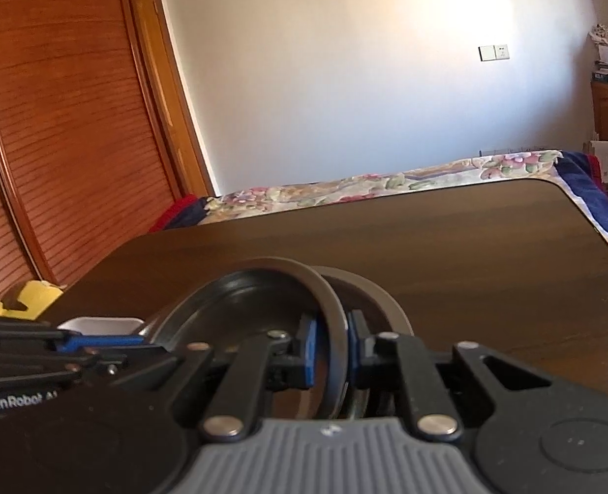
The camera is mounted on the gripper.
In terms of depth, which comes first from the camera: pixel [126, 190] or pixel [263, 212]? Pixel [126, 190] is the nearer one.
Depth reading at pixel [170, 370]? It's roughly 8.3 cm from the lens.
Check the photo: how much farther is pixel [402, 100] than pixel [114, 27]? It's 84.0 cm deeper.
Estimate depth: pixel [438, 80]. Around 180.5 cm.
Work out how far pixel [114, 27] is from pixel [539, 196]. Around 148.1 cm, point to point.
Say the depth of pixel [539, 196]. Maybe 34.0 cm.
